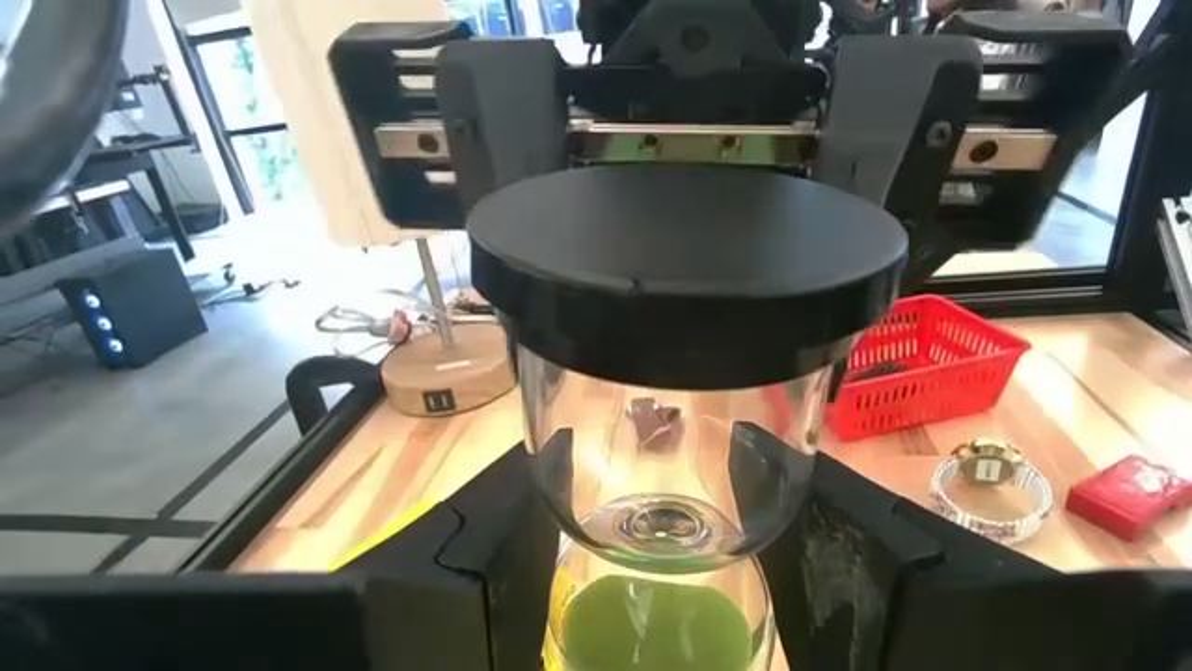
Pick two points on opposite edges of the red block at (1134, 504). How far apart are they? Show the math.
True size ≈ 4.0 cm
Edges: (1111, 467), (1149, 527)
Size in the image = √((1149 - 1111)² + (527 - 467)²) = 71 px
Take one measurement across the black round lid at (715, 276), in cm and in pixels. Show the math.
True size ≈ 4.4 cm
Edges: (474, 276), (896, 276)
Size in the image = 896 - 474 = 422 px
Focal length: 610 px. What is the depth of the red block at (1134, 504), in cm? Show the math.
Distance from the camera = focal length × true size / size in the image = 610 × 4.0 / 71 = 34.4 cm
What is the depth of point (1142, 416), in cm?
42.9
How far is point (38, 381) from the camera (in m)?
3.10
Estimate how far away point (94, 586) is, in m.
0.03
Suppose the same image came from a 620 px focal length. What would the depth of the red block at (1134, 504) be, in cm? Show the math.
Distance from the camera = focal length × true size / size in the image = 620 × 4.0 / 71 = 34.9 cm
